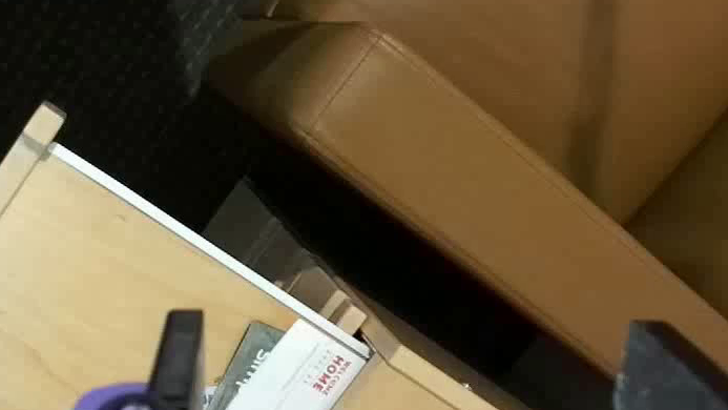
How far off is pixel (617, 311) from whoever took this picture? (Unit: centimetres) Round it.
Roughly 78 cm.
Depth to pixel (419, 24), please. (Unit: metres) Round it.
Roughly 0.89 m.
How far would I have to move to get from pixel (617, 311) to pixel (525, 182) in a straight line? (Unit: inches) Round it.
Roughly 7 in.
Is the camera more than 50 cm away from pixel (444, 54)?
Yes.
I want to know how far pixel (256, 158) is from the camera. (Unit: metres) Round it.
Roughly 1.30 m.
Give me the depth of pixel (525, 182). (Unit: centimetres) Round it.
Roughly 72 cm.
